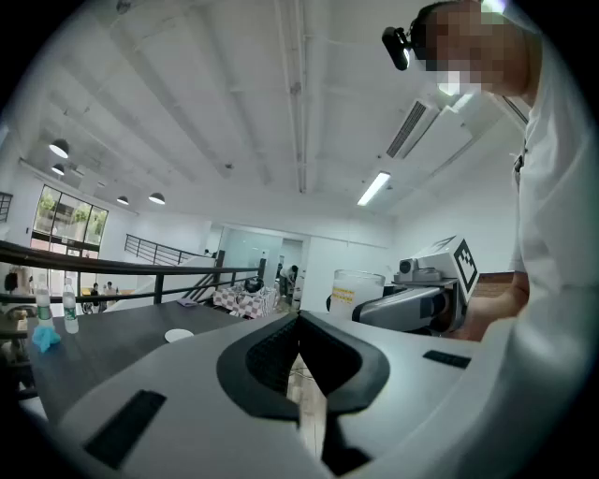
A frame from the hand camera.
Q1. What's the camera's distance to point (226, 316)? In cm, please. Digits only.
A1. 100.8

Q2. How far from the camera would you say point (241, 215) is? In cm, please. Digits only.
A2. 427.6

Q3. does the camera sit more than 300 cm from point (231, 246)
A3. Yes

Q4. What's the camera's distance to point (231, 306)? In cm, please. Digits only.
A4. 168.9

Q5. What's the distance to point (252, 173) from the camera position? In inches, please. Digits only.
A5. 157.2

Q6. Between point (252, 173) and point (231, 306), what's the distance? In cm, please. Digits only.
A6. 376.3

